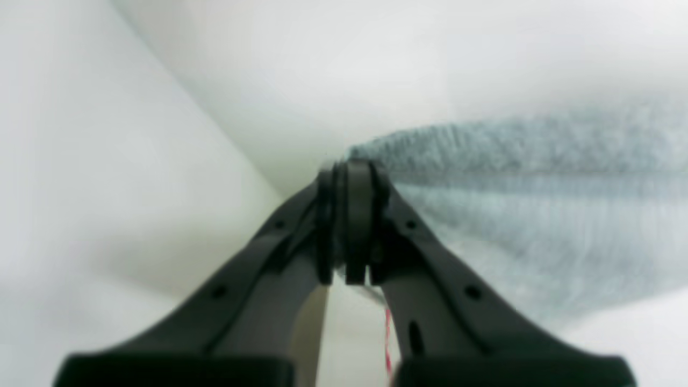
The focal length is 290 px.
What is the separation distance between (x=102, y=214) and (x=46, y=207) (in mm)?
52

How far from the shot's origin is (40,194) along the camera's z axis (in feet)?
0.987

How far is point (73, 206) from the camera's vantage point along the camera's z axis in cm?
32.5

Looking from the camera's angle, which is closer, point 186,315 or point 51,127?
point 186,315

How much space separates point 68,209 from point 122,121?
128 millimetres

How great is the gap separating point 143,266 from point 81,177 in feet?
0.427

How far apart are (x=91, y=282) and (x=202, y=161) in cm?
22.3

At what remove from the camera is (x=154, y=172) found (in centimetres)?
41.2

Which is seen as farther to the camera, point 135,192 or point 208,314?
point 135,192

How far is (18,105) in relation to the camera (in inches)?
11.47

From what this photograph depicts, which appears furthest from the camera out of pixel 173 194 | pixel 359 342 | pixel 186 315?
pixel 359 342

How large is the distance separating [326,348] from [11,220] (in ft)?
1.744

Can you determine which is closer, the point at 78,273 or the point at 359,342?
the point at 78,273

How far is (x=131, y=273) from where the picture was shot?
372 millimetres

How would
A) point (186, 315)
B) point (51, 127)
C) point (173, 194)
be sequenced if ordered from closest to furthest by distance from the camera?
1. point (186, 315)
2. point (51, 127)
3. point (173, 194)

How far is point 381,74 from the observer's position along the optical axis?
390 mm

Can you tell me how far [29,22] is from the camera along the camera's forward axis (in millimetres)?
307

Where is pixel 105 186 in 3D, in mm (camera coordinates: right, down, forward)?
(-301, -12, 355)

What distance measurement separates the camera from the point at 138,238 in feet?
1.261

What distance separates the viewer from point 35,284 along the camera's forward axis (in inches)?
11.50

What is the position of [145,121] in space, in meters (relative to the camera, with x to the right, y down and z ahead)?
(-0.287, -0.106, 0.407)

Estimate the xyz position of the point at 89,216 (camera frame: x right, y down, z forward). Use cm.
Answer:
(-30.5, 2.4, 33.8)

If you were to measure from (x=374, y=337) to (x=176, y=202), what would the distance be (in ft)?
1.462
